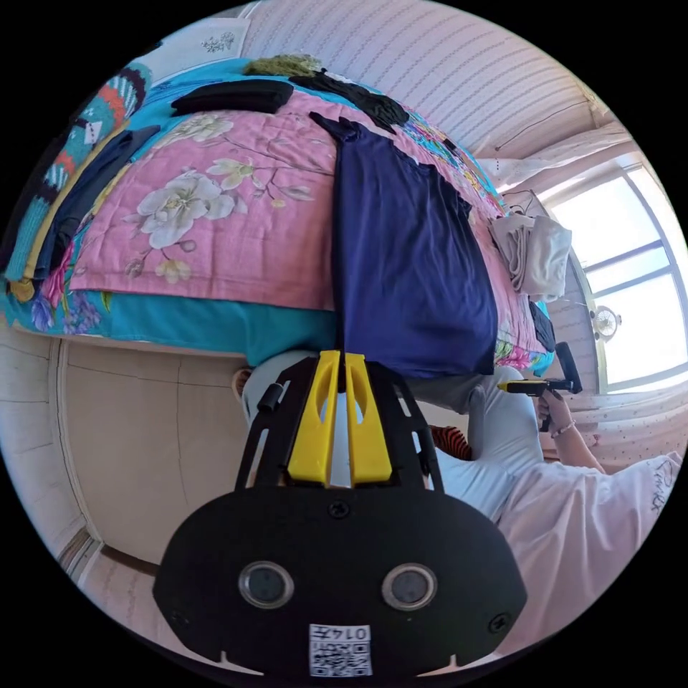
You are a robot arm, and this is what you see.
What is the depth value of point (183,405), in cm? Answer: 58.9 centimeters or so.
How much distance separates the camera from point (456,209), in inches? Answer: It's about 18.7 inches away.
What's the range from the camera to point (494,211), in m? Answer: The camera is 0.863 meters from point (494,211).
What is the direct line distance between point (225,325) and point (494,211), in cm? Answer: It's about 148.9 centimeters.
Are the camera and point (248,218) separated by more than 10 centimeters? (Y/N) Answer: Y
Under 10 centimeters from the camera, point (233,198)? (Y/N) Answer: N
